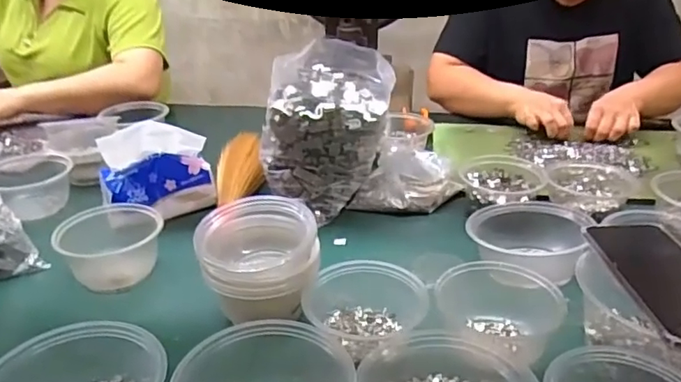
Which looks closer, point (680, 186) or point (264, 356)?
point (264, 356)

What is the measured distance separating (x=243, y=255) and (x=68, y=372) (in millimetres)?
188

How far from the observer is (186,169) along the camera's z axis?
0.753 m

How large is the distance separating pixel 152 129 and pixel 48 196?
7.95 inches

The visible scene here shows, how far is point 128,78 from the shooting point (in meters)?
1.056

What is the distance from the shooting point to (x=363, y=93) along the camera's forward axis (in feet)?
2.410

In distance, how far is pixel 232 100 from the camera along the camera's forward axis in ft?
6.560

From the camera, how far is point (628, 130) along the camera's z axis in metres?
0.900

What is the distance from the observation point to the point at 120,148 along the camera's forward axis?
0.697 metres

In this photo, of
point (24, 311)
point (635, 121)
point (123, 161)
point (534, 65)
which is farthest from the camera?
point (534, 65)

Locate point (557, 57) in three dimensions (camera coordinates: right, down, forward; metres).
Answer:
(0.416, -0.257, 1.071)

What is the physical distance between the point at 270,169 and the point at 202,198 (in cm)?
10.5

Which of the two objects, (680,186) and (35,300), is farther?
(680,186)

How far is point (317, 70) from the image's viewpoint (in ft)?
2.394

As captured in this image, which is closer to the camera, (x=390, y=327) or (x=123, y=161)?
(x=390, y=327)

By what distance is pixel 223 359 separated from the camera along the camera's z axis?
505 millimetres

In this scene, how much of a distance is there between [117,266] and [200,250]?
144 millimetres

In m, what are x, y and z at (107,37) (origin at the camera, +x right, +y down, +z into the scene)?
(-0.459, -0.304, 1.100)

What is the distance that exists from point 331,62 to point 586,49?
550mm

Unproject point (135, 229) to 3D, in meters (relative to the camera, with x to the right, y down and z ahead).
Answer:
(-0.267, 0.050, 0.726)

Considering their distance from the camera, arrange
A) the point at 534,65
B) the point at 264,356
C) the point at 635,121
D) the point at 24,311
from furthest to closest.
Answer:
the point at 534,65 > the point at 635,121 > the point at 24,311 > the point at 264,356

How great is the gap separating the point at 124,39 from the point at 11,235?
0.587 metres

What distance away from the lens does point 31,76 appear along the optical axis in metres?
1.161
